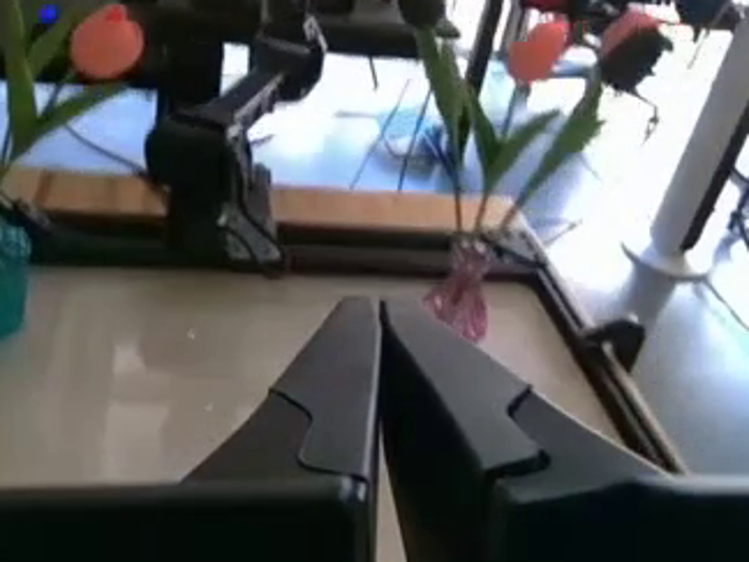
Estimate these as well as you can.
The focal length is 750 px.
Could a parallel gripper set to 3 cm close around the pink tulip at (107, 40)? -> no
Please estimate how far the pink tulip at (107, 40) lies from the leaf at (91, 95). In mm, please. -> approximately 55 mm
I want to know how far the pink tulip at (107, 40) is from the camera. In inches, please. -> approximately 17.8 in
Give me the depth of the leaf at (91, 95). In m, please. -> approximately 0.494 m
